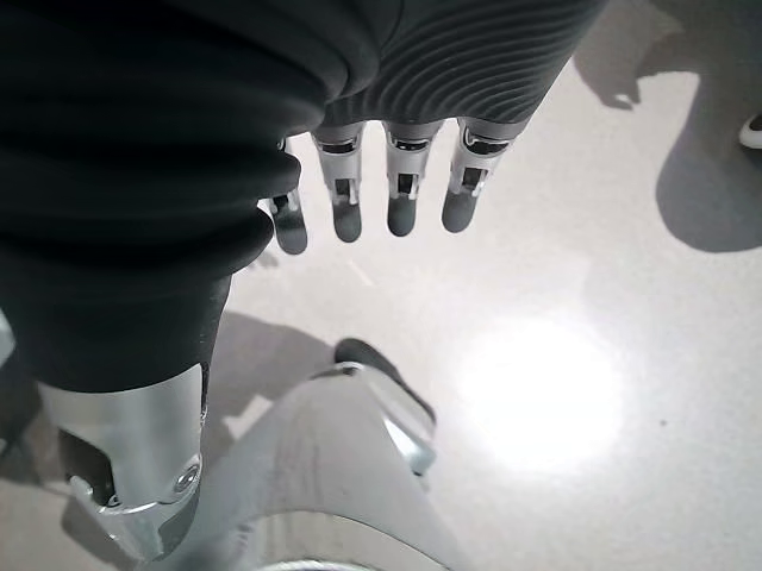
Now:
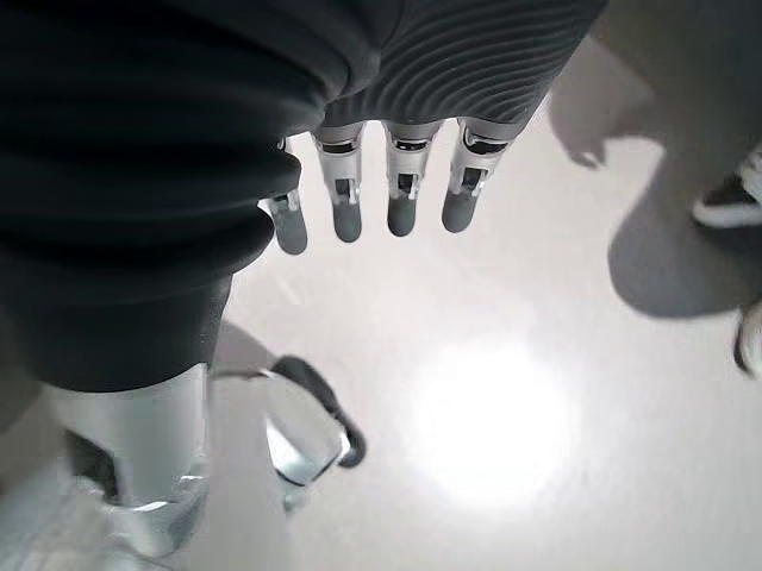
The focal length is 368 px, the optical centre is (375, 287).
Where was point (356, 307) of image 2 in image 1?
[405, 284]
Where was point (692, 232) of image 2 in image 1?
[742, 160]
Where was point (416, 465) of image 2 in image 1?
[486, 429]
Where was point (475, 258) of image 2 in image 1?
[517, 220]
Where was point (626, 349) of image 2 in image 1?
[688, 289]
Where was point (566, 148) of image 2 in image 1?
[596, 93]
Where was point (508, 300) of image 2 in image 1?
[557, 256]
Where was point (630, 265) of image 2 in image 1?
[680, 204]
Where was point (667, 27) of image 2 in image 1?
out of view
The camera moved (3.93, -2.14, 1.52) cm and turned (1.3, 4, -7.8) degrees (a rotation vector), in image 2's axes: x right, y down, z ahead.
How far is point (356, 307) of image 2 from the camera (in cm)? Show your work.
In image 1: (405, 284)
Lens distortion: small
With the camera's turn undone = (405, 284) rotated by (-1.3, -4, 7.8) degrees = (379, 295)
Parallax in x = 379 - 356 = 23 px
Pixels from centre = 379 - 375 = 4 px
Depth = (focal length * move right - pixels from centre * move ahead) / parallax = (368 * 3.93 - 4 * 1.52) / 23 = (1446.24 - 6.08) / 23 = 1440.16 / 23 = 62.6 cm
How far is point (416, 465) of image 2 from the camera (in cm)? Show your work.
In image 1: (486, 429)
Lens distortion: small
With the camera's turn undone = (486, 429) rotated by (-1.3, -4, 7.8) degrees = (439, 448)
Parallax in x = 439 - 416 = 23 px
Pixels from centre = 439 - 375 = 64 px
Depth = (focal length * move right - pixels from centre * move ahead) / parallax = (368 * 3.93 - 64 * 1.52) / 23 = (1446.24 - 97.28) / 23 = 1348.96 / 23 = 58.7 cm
